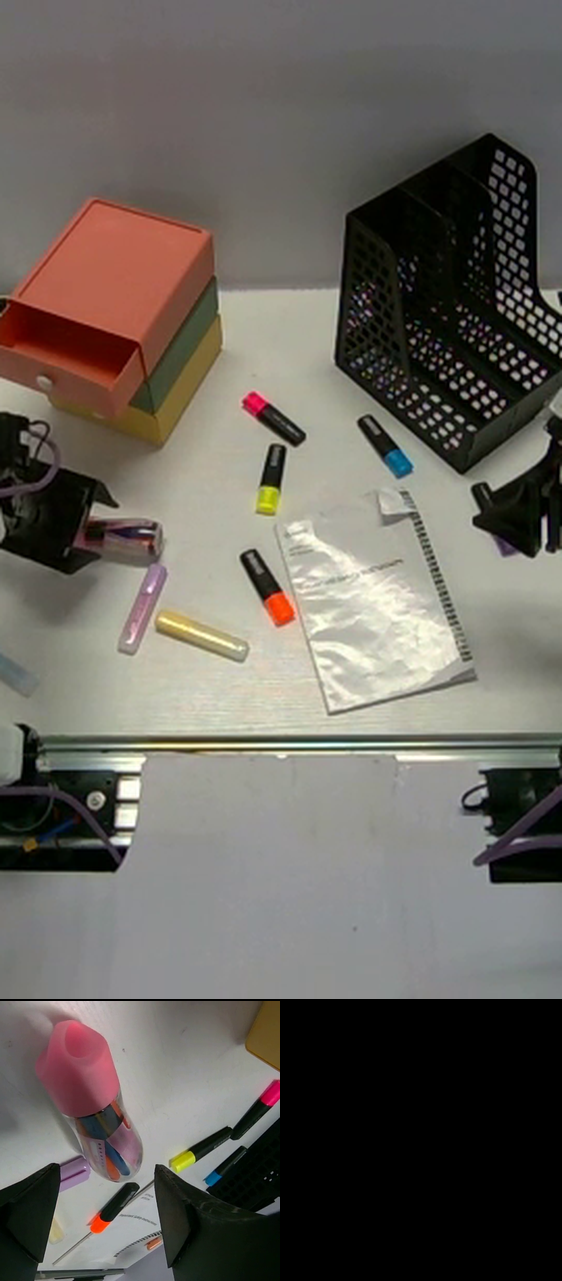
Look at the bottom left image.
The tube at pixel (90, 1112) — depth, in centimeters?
13.0 cm

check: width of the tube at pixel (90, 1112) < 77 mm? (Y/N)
Y

